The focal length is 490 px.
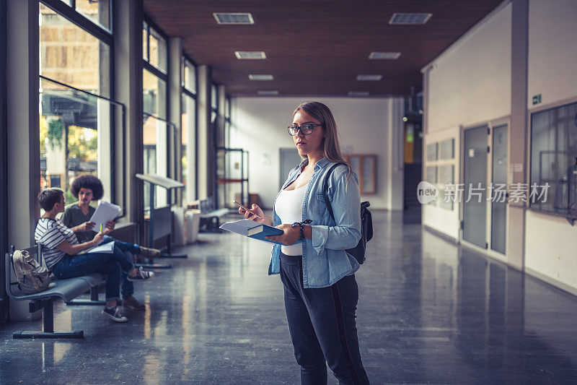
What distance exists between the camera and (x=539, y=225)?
19.3 ft

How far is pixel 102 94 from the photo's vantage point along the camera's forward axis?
19.7ft

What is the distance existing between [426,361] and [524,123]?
13.6ft

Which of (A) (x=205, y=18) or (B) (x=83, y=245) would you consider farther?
(A) (x=205, y=18)

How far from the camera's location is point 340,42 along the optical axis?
927cm

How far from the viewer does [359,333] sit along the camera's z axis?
373 cm

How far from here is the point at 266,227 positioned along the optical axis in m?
1.67

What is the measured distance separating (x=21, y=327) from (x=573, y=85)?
5.63 m

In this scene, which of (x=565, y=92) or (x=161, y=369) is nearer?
(x=161, y=369)

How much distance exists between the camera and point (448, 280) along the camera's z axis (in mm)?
5676

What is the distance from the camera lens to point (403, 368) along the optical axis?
3.06 metres

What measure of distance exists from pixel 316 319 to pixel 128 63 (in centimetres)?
537

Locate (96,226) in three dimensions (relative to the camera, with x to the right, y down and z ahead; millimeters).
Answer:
(-1592, 281, 4055)

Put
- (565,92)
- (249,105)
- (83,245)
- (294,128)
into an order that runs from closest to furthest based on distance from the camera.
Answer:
(294,128) < (83,245) < (565,92) < (249,105)

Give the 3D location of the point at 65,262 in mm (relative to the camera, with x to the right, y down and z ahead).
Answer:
(-1775, 556, 3893)

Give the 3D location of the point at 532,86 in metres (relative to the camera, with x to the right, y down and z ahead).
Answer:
(2.99, -1.30, 6.00)

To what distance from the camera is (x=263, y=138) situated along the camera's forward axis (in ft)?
55.2

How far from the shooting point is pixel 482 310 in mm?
4402

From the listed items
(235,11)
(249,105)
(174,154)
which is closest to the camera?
(235,11)

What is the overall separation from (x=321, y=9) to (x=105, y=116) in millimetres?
3531

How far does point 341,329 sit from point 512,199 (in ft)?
18.0

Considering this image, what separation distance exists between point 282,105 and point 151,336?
1381 cm

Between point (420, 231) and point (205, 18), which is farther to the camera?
point (420, 231)
